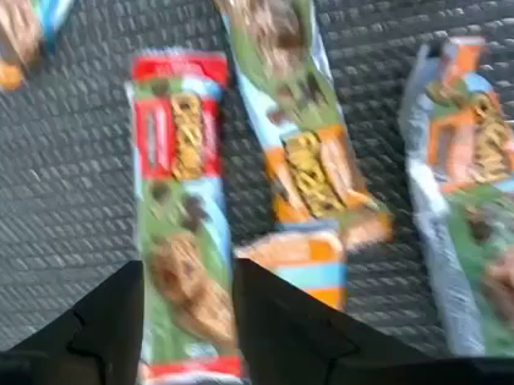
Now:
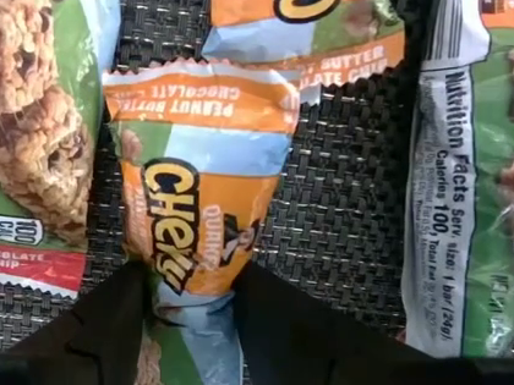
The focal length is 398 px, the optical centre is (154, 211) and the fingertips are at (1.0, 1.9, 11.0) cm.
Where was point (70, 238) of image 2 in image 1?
[227, 349]
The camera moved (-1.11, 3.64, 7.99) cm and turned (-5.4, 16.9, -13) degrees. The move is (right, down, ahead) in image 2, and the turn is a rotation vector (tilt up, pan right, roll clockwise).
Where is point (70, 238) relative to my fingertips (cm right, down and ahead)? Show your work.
Match in image 1: (227, 349)
Lens distortion: small
Without the rotation = (227, 349) rotated by (5.4, -16.9, 13) degrees = (81, 308)
Parallax in y = 308 - 238 = 70 px
Pixels from centre = 308 - 211 = 97 px
Depth = (focal length * move down - pixels from centre * move ahead) / parallax = (398 * 3.64 - 97 * 7.99) / 70 = (1448.72 - 775.03) / 70 = 673.69 / 70 = 9.6 cm
Right of the camera = (x - centre x) * depth / focal length = (70 - 154) * 9.6 / 398 = -2.0 cm
Down from the camera = (y - centre y) * depth / focal length = (238 - 211) * 9.6 / 398 = 0.7 cm
From the fingertips = (right, down, depth) - fingertips = (-2.0, 0.7, 9.6) - (1.0, 1.9, 11.0) = (-3.0, -1.2, -1.4) cm
Between the fingers? maybe
